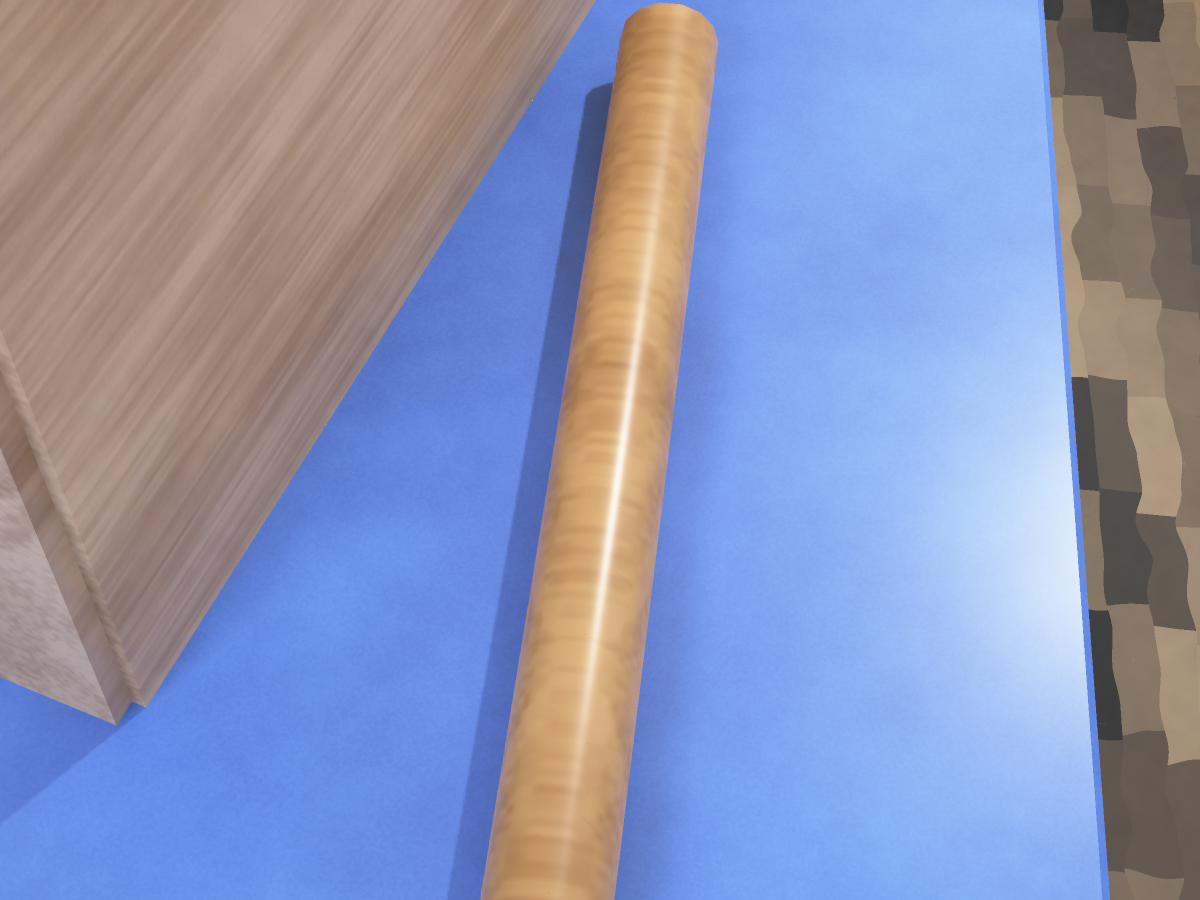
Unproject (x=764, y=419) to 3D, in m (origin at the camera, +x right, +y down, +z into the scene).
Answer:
(0.038, -0.007, 0.453)

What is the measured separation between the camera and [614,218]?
1.496ft

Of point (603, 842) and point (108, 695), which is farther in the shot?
point (108, 695)

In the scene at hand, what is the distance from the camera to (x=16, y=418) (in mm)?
329

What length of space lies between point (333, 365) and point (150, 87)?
12.5 cm

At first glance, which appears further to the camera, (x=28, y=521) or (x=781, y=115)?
(x=781, y=115)

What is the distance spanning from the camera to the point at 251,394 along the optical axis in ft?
1.334

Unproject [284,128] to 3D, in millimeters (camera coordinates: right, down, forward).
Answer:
(-60, -61, 379)

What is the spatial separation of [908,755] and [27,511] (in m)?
0.180

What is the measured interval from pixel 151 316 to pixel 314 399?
0.290 ft

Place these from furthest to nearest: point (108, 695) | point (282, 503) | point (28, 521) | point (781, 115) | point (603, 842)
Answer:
point (781, 115), point (282, 503), point (108, 695), point (603, 842), point (28, 521)

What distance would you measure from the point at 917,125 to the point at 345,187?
165 millimetres

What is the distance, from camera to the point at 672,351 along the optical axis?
440mm

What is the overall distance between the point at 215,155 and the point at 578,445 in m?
0.104

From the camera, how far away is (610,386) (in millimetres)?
426

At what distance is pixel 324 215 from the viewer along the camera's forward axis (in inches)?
16.18

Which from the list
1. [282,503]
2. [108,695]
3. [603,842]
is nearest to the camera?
[603,842]

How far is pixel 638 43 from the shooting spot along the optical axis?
49.0cm

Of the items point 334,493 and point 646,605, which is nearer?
point 646,605

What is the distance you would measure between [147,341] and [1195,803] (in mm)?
1069

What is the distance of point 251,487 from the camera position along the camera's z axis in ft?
1.387

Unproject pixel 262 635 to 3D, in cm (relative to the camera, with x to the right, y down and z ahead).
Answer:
(-7.1, 3.9, 42.0)

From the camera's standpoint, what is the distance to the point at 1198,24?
5.603ft
